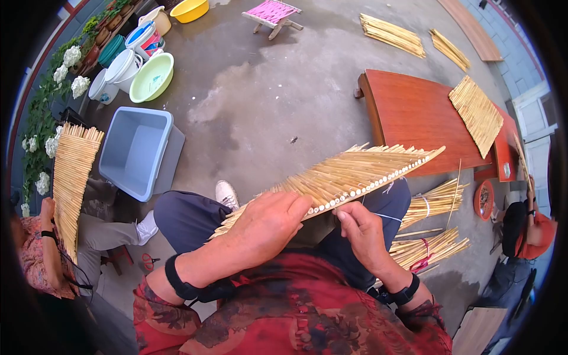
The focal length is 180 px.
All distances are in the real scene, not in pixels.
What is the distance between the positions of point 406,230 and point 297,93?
84.4 centimetres

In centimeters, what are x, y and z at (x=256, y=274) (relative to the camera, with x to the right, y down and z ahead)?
(-5.7, 20.0, 32.7)

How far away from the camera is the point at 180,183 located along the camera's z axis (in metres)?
0.777

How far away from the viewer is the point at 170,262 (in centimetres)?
20.4

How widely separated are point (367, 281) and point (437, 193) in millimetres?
609

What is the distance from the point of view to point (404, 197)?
323 millimetres

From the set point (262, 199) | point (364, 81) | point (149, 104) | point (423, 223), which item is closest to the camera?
point (262, 199)

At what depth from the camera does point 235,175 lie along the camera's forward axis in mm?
780

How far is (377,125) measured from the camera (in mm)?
608

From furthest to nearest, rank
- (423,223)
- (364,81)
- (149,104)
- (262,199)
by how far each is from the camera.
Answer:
(149,104) → (423,223) → (364,81) → (262,199)

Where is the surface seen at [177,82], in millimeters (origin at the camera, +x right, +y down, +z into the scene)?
(-637, -557, 846)

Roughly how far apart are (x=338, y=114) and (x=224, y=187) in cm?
60.2

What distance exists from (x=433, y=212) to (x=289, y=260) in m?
0.739

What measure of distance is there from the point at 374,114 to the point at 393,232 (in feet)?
1.534

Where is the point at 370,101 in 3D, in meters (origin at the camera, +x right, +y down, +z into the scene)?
(0.337, -0.289, 0.611)

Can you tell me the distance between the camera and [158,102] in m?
0.829

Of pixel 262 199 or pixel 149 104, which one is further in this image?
pixel 149 104

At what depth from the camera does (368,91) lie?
61.7 centimetres

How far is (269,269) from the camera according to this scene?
0.332 m

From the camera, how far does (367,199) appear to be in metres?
0.341

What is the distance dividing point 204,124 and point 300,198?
2.470ft

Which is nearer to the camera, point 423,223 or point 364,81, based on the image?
point 364,81
